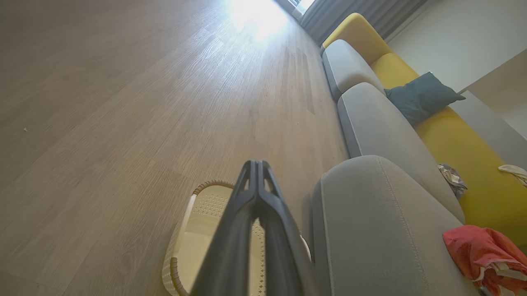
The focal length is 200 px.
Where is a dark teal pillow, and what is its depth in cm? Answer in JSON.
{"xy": [421, 98], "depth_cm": 157.8}
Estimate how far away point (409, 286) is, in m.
0.404
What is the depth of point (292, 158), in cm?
92.0
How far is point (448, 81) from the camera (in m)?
1.918
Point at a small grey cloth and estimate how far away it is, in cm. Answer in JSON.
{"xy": [449, 172], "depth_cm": 109.7}
